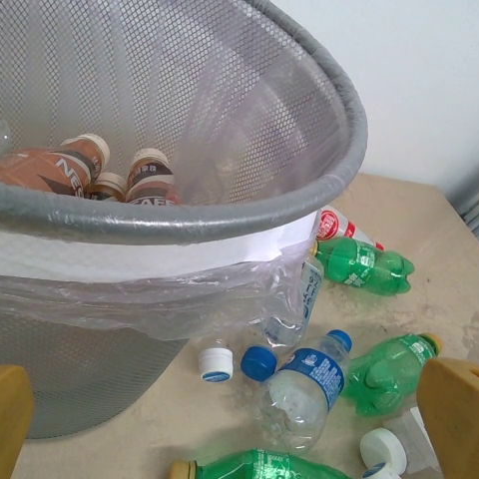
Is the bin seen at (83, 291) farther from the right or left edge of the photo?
Right.

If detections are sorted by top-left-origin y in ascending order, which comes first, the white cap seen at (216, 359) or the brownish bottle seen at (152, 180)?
The brownish bottle.

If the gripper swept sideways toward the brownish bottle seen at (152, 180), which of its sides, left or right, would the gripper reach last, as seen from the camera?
Left.

